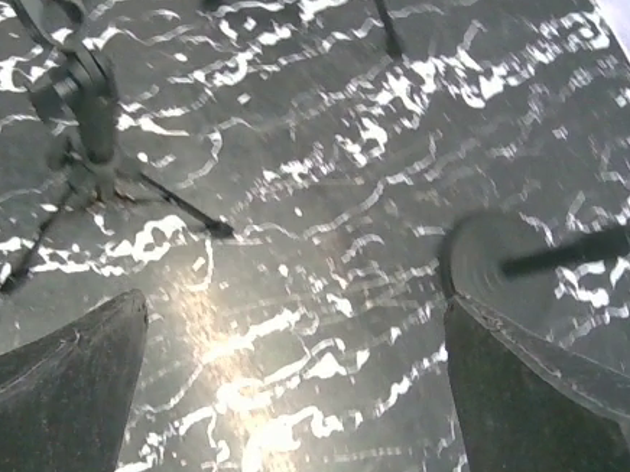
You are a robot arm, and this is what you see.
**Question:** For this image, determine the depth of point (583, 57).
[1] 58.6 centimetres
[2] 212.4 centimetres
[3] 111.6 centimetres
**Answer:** 1

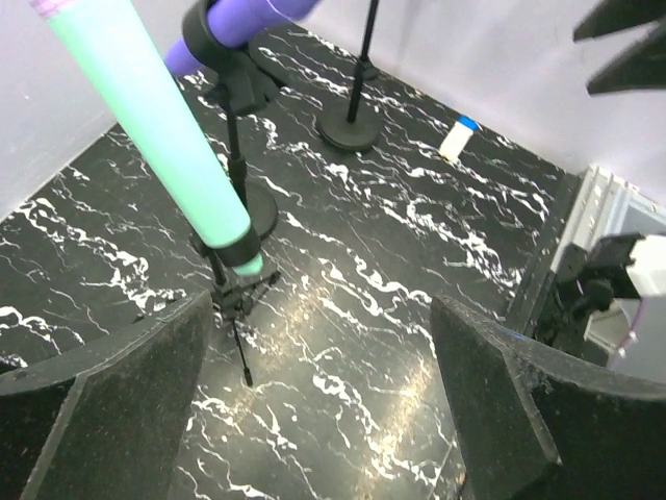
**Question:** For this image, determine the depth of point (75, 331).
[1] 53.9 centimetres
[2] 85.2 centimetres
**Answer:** 1

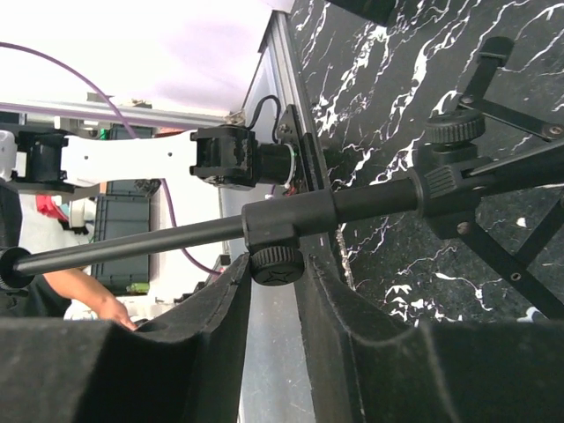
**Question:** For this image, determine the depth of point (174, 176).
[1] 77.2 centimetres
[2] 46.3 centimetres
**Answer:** 2

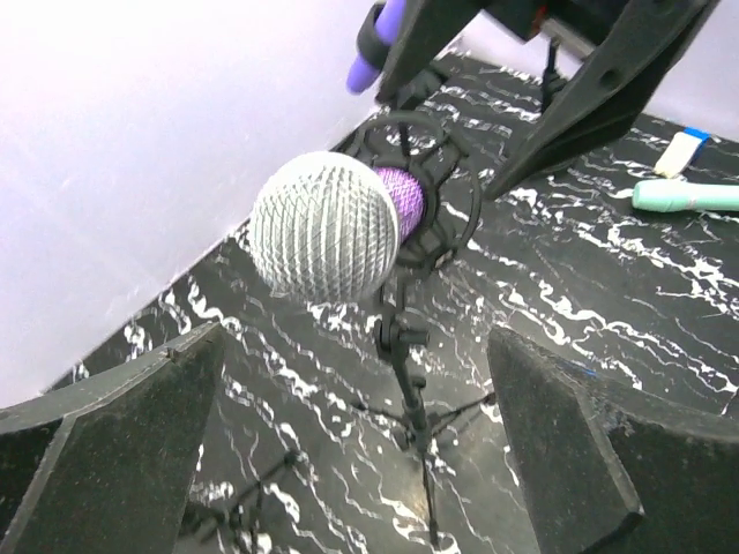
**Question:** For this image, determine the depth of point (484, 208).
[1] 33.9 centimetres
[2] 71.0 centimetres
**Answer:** 2

